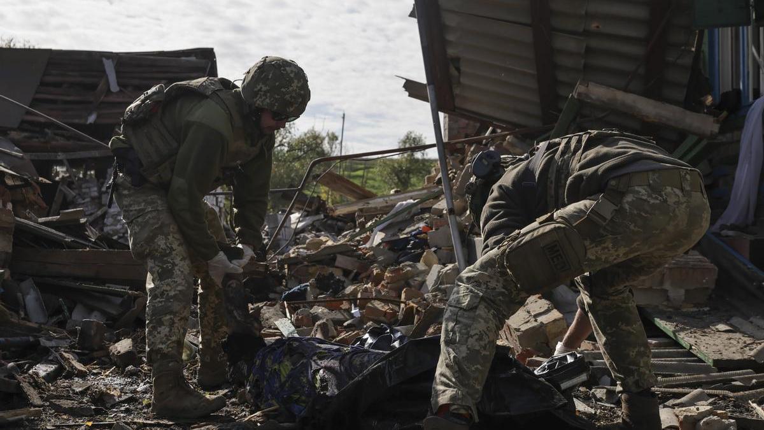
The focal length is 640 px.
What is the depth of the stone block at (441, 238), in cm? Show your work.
Edge pixels: (427, 236), (451, 236)
Actual span ~ 25.8 cm
Apparent span = 451 - 427 = 24 px
Depth = focal length * actual span / apparent span = 640 * 25.8 / 24 = 688.0 cm
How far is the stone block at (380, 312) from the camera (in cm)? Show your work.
Edge pixels: (363, 309), (398, 317)
Actual span ~ 29.2 cm
Apparent span = sqrt((398 - 363)**2 + (317 - 309)**2) = 36 px
Depth = focal length * actual span / apparent span = 640 * 29.2 / 36 = 519.1 cm
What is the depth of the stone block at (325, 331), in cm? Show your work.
Edge pixels: (310, 334), (337, 334)
Actual span ~ 20.0 cm
Apparent span = 337 - 310 = 27 px
Depth = focal length * actual span / apparent span = 640 * 20.0 / 27 = 474.1 cm
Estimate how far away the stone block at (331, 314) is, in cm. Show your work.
Edge pixels: (310, 311), (353, 318)
Actual span ~ 36.3 cm
Apparent span = sqrt((353 - 310)**2 + (318 - 311)**2) = 44 px
Depth = focal length * actual span / apparent span = 640 * 36.3 / 44 = 528.0 cm
